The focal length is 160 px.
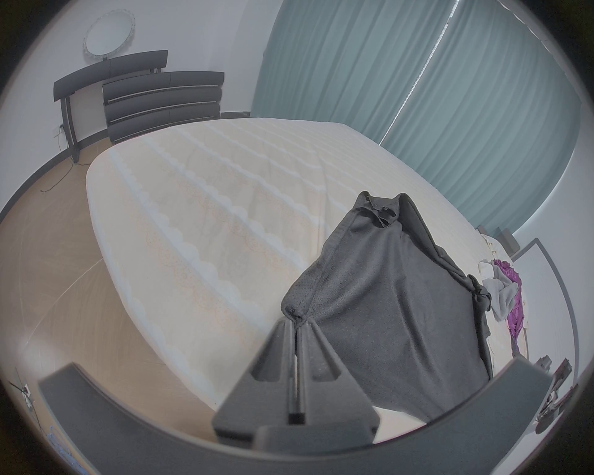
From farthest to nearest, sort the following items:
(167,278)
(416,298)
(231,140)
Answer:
(231,140) > (416,298) > (167,278)

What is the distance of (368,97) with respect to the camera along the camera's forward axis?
107.3cm

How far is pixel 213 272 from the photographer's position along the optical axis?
14.3 cm

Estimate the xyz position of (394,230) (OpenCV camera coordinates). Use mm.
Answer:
(177, -13, 262)

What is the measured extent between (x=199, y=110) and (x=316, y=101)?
48.75 inches

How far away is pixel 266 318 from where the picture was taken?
0.134 m

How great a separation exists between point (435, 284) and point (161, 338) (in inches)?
14.92

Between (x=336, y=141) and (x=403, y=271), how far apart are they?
585 mm

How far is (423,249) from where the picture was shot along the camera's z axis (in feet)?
0.903

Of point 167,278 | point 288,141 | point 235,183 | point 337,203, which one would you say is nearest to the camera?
point 167,278

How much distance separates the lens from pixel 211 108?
133.7 centimetres

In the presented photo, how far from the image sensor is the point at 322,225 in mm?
230

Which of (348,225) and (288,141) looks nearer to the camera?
(348,225)

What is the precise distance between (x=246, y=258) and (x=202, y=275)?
48mm

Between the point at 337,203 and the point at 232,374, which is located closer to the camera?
the point at 232,374

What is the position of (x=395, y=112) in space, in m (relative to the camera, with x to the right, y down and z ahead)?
(0.859, -1.090, 1.034)

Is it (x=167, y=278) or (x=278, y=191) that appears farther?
(x=278, y=191)

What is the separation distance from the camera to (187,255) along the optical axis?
0.142 metres

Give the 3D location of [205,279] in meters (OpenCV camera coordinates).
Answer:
(-0.086, 0.039, 0.136)

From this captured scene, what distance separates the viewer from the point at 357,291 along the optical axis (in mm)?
159

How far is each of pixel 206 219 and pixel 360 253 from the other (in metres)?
0.194

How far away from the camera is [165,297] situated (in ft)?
0.375

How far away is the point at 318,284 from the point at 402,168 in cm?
100.6
